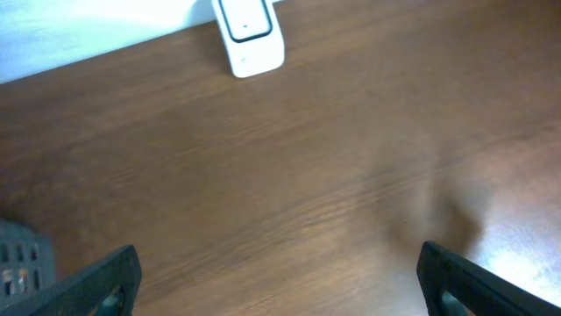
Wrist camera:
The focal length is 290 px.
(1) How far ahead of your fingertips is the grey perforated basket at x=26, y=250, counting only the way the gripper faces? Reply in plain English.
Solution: Around 7.6 inches to go.
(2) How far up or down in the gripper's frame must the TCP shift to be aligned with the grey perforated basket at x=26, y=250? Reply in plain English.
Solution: Go 7.3 inches down.
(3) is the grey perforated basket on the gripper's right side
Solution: no
